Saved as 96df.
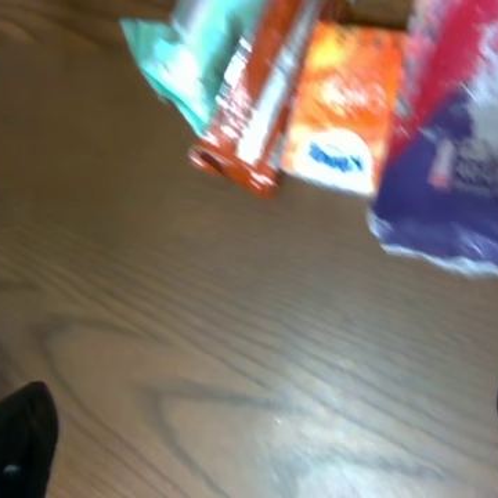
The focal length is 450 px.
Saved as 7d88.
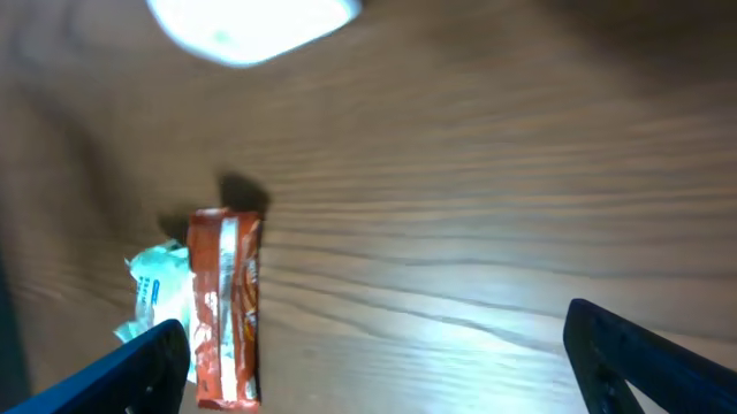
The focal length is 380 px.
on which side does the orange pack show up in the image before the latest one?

Right

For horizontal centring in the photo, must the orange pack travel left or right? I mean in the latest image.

Right

